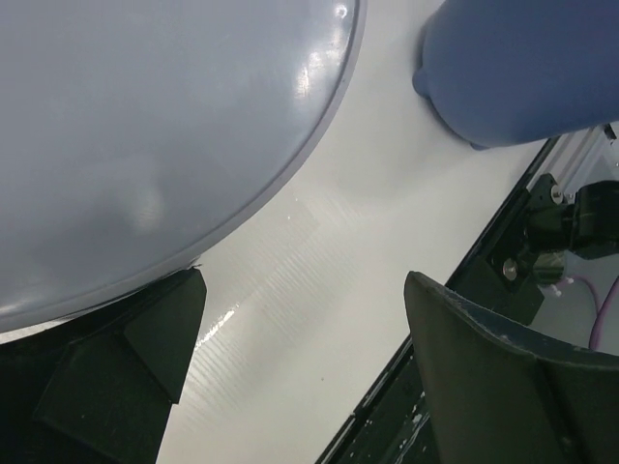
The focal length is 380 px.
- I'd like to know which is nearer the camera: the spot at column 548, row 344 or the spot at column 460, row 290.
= spot at column 548, row 344
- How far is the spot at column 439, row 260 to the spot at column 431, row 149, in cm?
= 14.0
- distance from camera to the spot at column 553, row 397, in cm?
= 5.5
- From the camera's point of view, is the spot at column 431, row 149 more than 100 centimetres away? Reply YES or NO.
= NO
